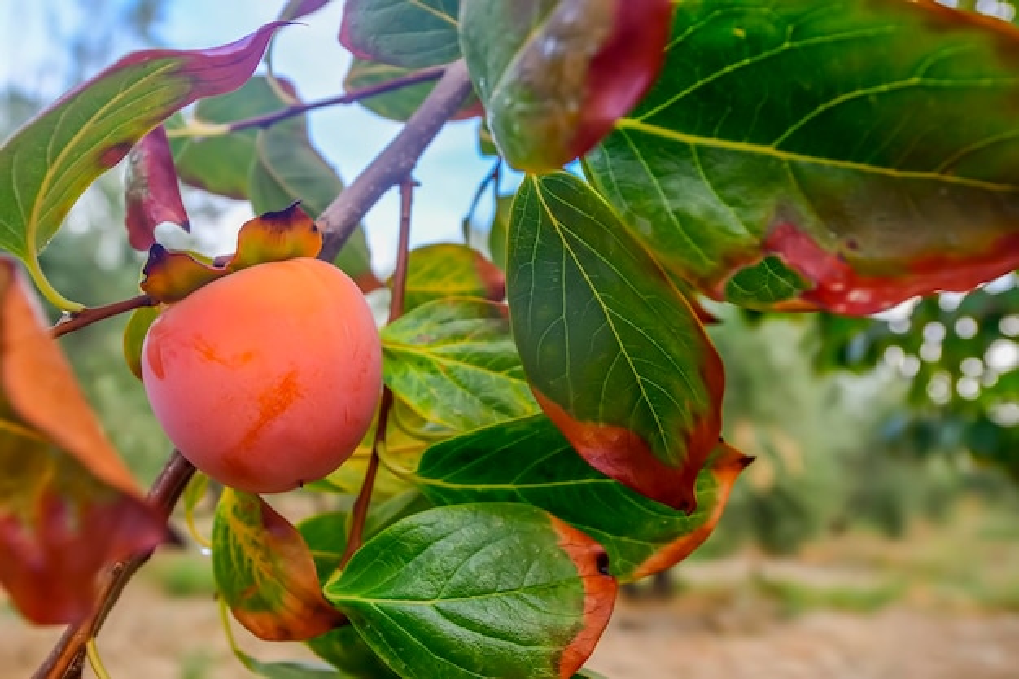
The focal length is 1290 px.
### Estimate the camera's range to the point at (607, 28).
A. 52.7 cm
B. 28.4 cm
B

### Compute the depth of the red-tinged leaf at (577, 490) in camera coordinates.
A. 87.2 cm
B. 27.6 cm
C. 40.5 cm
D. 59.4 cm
C

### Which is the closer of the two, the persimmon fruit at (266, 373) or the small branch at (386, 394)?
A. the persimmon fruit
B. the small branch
A

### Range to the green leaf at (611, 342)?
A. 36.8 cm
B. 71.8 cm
A

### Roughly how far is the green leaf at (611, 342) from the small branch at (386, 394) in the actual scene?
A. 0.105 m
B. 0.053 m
A

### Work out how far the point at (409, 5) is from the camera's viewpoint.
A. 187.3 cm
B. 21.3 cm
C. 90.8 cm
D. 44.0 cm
D

